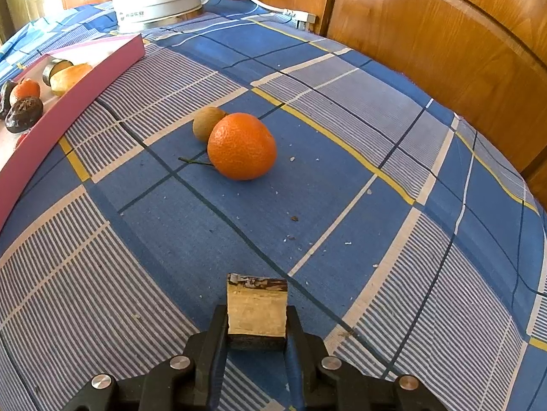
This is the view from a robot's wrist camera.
Operator: how wide would u say the cut chunk seen at (x=257, y=308) is
(Unit: millimeters) Tell me briefly.
Robot: Looks like 23mm.
Operator: Looking at this photo, what's the depth of the small brown fruit seen at (x=207, y=122) (millimeters)? Tell me briefly.
Robot: 152mm from the camera.
Operator: Tell me the distance between the camera and the blue checked cloth seen at (x=345, y=223). (Unit: millimeters) Tell me briefly.
Robot: I'd say 153mm.
